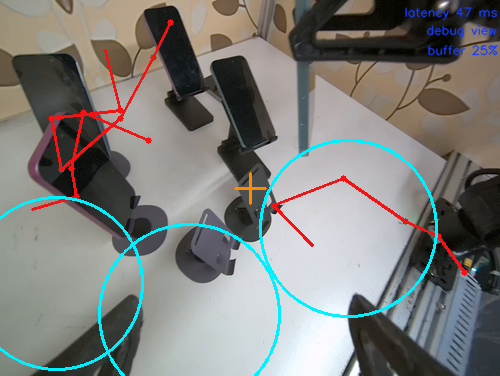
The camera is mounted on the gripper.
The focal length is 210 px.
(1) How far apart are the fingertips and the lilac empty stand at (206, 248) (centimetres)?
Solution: around 18.6 centimetres
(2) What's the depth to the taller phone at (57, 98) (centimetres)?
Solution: around 29.1 centimetres
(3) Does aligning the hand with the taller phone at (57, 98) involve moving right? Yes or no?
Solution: no
